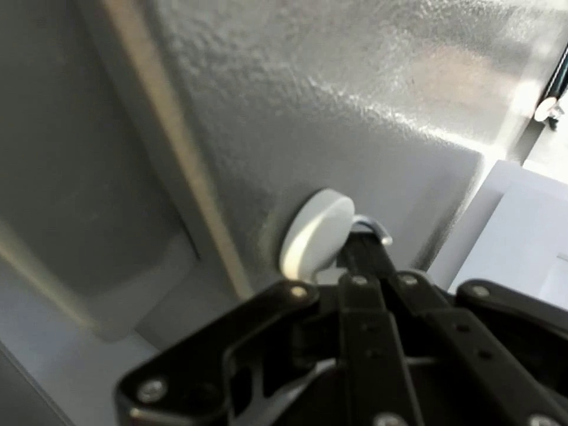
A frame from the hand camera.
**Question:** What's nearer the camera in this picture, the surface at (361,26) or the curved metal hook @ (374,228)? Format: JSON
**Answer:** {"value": "surface at (361,26)"}

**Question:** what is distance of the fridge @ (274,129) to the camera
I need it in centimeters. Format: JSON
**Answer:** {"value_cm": 10.7}

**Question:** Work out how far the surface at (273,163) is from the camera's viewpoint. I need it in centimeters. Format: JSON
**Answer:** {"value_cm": 11.3}

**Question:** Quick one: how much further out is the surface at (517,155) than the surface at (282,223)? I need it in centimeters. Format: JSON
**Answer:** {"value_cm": 68.6}

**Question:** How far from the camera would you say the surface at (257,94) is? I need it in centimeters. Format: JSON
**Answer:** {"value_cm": 9.6}

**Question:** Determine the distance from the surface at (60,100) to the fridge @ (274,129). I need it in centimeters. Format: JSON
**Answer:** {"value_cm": 4.9}

